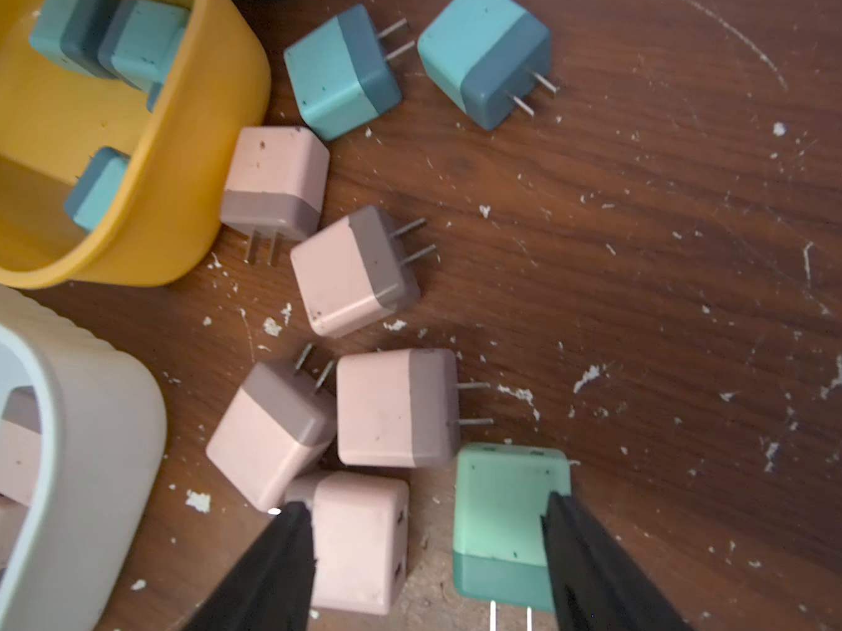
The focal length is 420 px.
[request] Suppose this picture is shown in a mirrored, selfie-style preview. Does the mint plug at column 504, row 513 appear on the right or left side of the pink plug at column 362, row 537?
[reply] left
[request] To put a marker next to the pink plug at column 362, row 537 on the side farthest from the mint plug at column 504, row 513, should it go on the left or right of the pink plug at column 362, row 537 in the photo?
[reply] left
